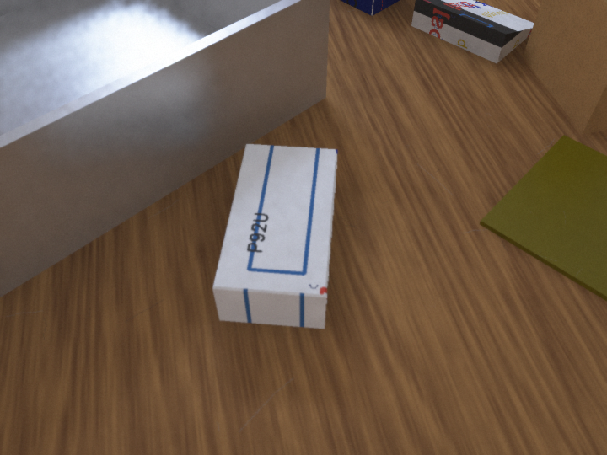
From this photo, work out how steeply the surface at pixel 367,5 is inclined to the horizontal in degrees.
90

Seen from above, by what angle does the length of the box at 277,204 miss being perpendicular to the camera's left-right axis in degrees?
5

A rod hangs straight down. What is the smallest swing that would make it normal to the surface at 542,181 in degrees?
0

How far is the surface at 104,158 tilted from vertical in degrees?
0

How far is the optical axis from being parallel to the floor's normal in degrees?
40

